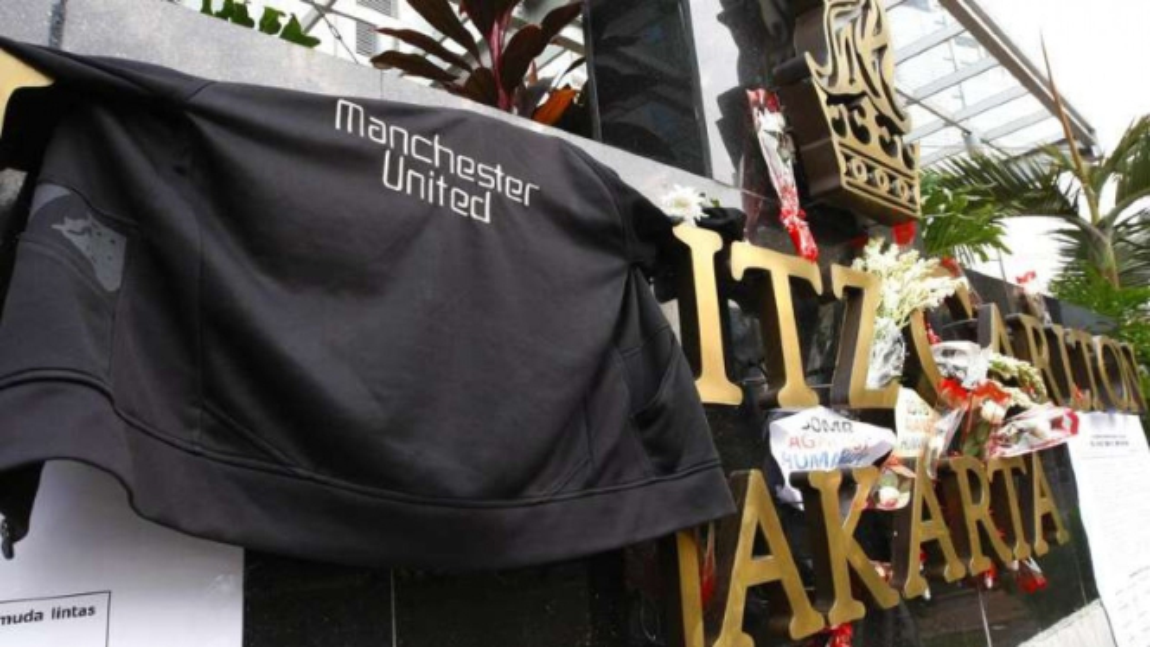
Straight-line distance, the palm frond located at (1014,184) to the white paper card located at (824,445): 3.33 m.
